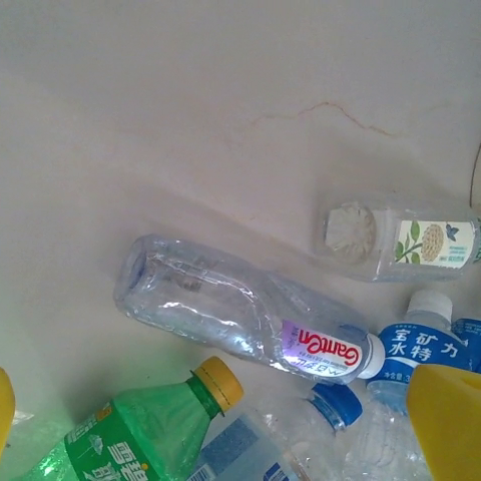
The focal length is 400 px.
1. If the green bottle @ x=146, y=435 were pushed sideways toward the image's nearest edge, would it go left or right?
Options: right | left
left
2. Would the green bottle @ x=146, y=435 have to move leftward in the image to sit directly above or below the thin crack @ x=300, y=114?
Options: yes | no
no
3. In this photo, which way should my eyes move to go from the thin crack @ x=300, y=114 to the green label @ x=104, y=453, right or left?
Options: left | right
left
4. Counting pixel rows from the top of the image, which of the green label @ x=104, y=453 or the thin crack @ x=300, y=114 has the lower row index?
Options: the green label | the thin crack
the thin crack
5. With equal real widths, which would appear wider in the image: the green label @ x=104, y=453 or the thin crack @ x=300, y=114?
Options: the thin crack | the green label
the green label
